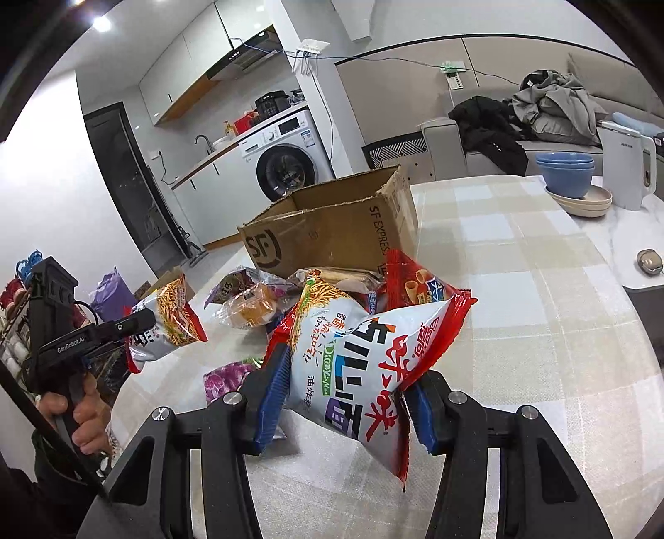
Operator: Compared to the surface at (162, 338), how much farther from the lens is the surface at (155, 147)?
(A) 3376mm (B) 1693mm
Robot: (B) 1693mm
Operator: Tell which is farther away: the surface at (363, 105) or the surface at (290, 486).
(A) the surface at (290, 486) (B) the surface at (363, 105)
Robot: (B) the surface at (363, 105)
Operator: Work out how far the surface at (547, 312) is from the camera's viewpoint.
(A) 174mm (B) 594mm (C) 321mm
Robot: (A) 174mm
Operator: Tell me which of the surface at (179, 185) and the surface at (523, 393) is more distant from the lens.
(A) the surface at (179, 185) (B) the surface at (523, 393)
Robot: (A) the surface at (179, 185)
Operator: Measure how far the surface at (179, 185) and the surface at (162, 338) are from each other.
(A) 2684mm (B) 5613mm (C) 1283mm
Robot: (A) 2684mm
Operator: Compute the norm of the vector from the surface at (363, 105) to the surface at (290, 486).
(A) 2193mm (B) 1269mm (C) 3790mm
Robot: (A) 2193mm
